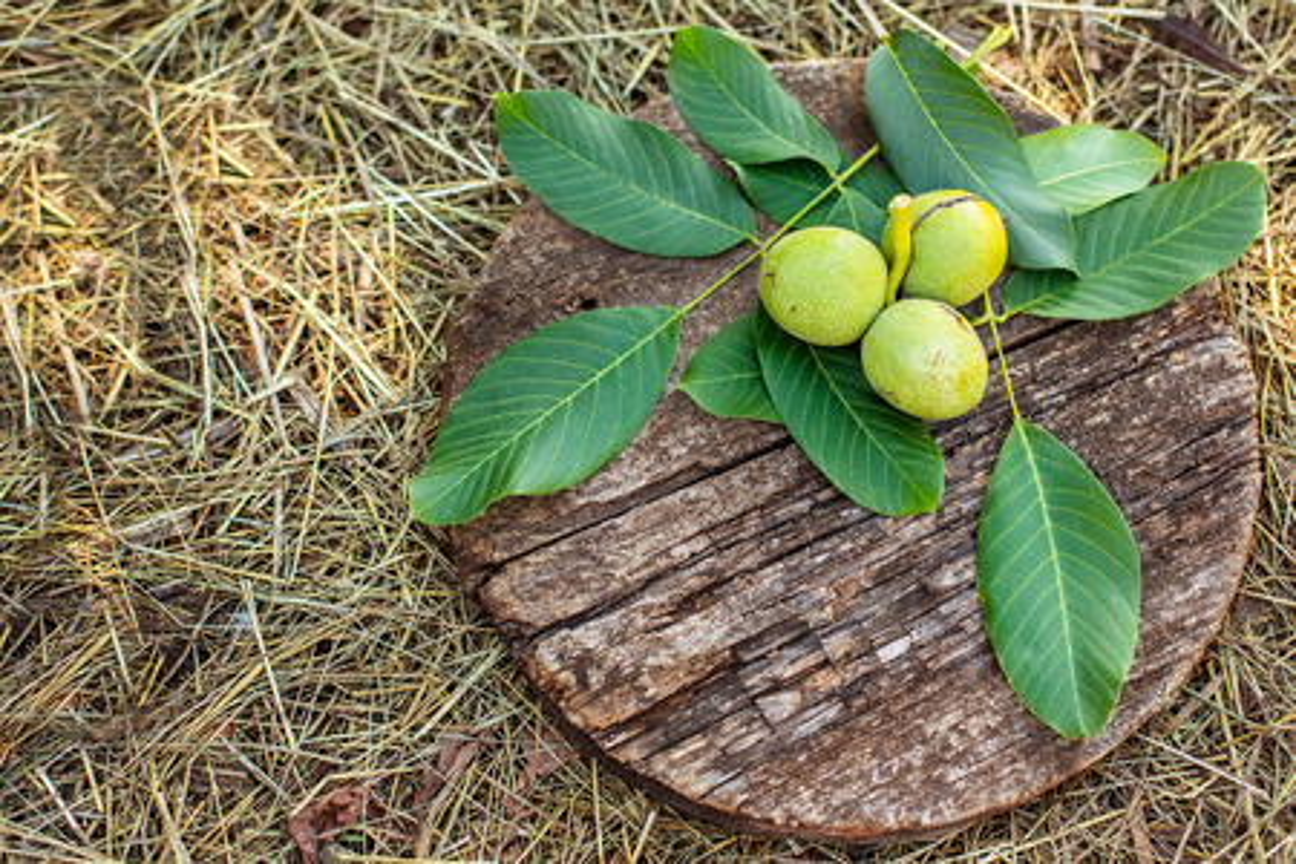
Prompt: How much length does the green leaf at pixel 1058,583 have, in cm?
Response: 12

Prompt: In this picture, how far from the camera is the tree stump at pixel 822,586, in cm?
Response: 48

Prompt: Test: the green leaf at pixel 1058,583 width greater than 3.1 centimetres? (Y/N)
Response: Y

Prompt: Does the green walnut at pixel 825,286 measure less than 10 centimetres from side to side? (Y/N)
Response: Y

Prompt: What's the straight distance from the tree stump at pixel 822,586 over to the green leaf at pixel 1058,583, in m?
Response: 0.09

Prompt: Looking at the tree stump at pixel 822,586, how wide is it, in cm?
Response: 30

